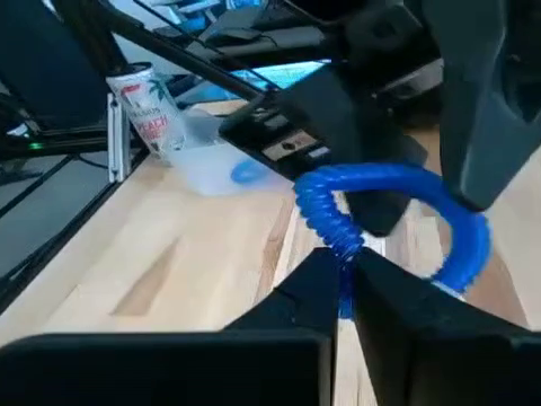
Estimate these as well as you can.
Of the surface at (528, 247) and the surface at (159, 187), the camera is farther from the surface at (159, 187).
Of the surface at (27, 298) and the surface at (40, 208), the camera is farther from the surface at (40, 208).
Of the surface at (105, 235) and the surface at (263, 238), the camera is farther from the surface at (105, 235).
